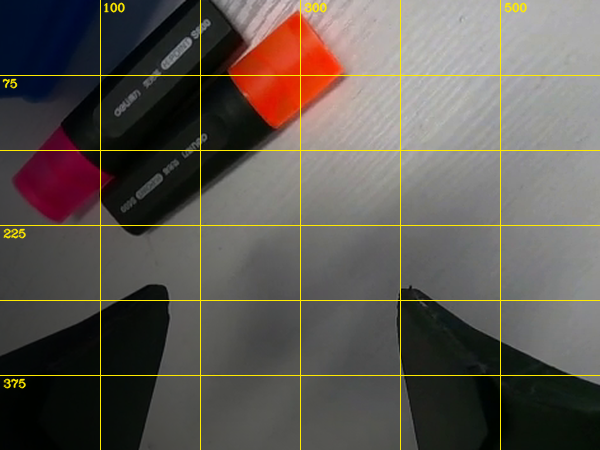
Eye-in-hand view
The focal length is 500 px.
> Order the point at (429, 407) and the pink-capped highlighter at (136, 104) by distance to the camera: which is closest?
the point at (429, 407)
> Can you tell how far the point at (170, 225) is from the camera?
~20.8 centimeters
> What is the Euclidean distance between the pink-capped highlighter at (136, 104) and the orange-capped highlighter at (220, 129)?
~3.2 centimeters
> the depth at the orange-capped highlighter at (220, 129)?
~18.1 centimeters
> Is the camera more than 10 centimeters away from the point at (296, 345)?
yes
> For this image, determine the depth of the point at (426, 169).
~19.2 centimeters
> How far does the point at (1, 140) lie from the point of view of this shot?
~20.5 centimeters
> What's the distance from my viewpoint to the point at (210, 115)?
~18.0 centimeters
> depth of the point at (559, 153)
~18.6 centimeters
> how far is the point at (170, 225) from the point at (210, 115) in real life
~5.3 centimeters
